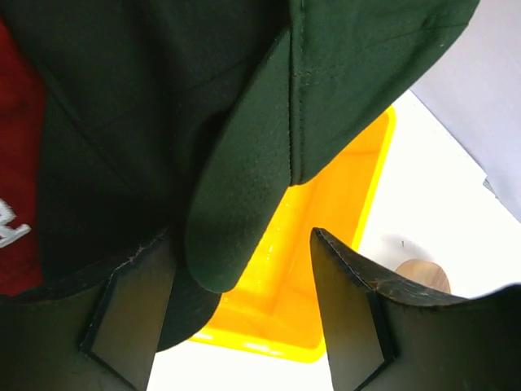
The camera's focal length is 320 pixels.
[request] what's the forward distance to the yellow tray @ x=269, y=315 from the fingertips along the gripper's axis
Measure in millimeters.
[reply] 25
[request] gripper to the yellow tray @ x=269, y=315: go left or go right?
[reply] right
